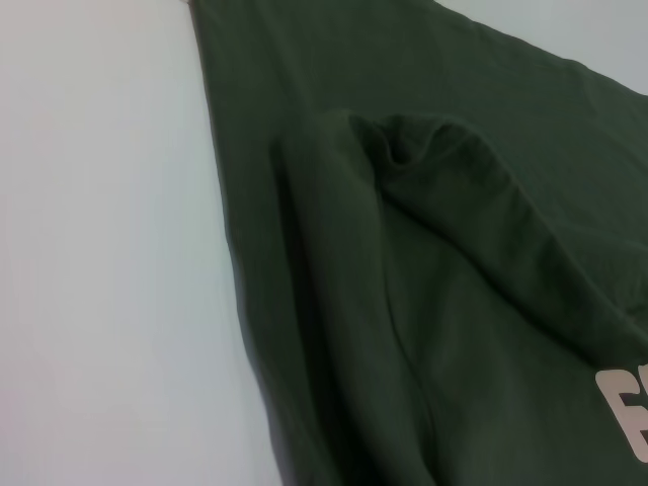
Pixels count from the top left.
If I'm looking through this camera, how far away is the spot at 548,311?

30.9 cm

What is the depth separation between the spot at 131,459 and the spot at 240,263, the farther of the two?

5.8 cm

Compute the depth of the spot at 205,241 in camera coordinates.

23.6 cm

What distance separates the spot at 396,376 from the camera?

23.7 cm

